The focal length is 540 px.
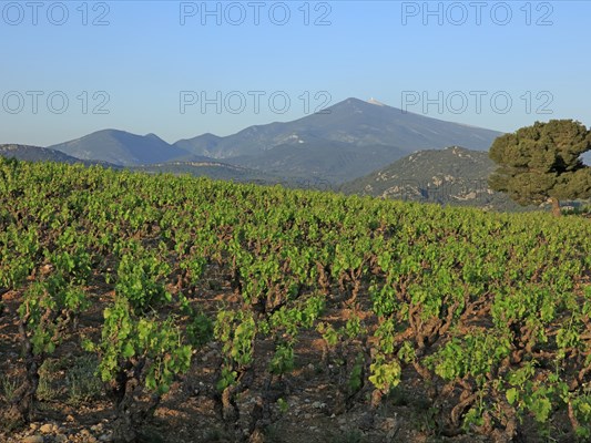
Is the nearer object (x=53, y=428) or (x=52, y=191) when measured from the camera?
(x=53, y=428)

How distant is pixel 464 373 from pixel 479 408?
567mm

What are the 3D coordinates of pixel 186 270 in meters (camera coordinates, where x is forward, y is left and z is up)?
(16.32, 3.29, -1.49)

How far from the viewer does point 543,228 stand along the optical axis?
30943 millimetres

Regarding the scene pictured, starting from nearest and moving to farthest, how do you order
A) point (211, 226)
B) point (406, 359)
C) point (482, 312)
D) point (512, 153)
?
point (406, 359)
point (482, 312)
point (211, 226)
point (512, 153)

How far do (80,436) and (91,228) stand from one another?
11.9 m

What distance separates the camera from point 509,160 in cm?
5866

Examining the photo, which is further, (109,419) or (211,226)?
(211,226)

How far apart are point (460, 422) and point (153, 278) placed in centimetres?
617

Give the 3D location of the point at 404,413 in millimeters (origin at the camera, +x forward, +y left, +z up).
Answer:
(10083, -2020, -3579)

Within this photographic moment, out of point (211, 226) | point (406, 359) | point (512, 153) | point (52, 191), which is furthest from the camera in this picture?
point (512, 153)

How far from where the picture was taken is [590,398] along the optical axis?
7622mm

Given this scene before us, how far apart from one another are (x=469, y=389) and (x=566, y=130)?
5505cm

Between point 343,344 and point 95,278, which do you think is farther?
point 95,278

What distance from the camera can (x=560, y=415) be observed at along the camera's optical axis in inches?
412

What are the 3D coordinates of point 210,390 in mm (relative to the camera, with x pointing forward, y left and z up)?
(8256, 1308, -2589)

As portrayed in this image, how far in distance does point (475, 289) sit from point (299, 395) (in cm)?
576

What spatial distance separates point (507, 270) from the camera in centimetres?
1833

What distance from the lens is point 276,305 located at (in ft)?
45.2

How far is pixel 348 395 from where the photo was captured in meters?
9.67

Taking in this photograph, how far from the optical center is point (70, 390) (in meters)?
9.39

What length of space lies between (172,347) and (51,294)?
3.86m

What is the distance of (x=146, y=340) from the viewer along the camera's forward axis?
743cm
